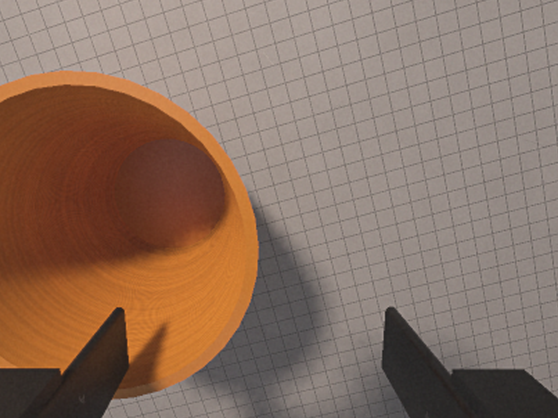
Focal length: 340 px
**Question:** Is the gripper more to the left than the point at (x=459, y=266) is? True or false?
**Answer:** true

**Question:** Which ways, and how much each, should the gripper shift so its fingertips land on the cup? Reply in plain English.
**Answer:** The cup is 2.8 inches to the left, 0.7 inches up and 2.0 inches forward.

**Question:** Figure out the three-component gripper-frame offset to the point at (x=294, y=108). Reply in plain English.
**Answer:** The point at (x=294, y=108) is 0.7 inches to the right, 2.7 inches up and 3.1 inches forward.

